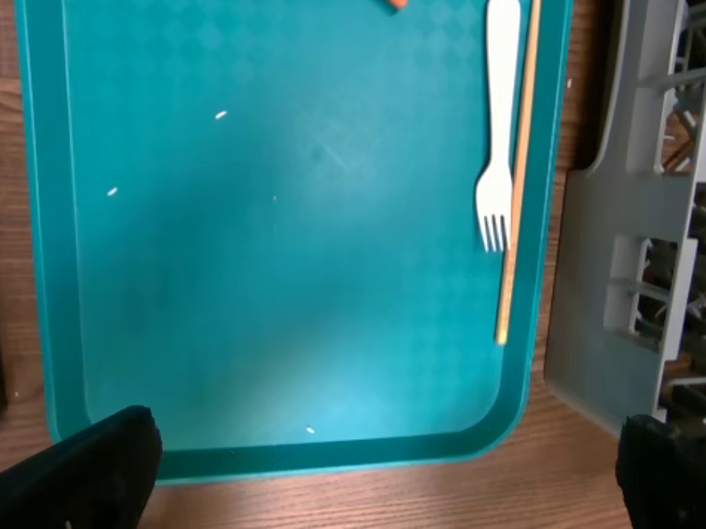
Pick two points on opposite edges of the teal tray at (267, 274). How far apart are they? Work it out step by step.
Actual size ≈ 30.2 cm
Opposite edges: (35, 237), (545, 237)
Apparent size = 545 - 35 = 510 px
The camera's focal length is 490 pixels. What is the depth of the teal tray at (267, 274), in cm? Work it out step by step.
Depth = focal length · actual size / apparent size = 490 · 30.2 / 510 = 29.0 cm
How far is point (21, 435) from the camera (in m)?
0.291
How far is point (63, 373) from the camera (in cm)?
27.7
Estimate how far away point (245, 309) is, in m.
0.302
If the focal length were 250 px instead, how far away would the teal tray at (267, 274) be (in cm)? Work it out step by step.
Depth = focal length · actual size / apparent size = 250 · 30.2 / 510 = 14.8 cm
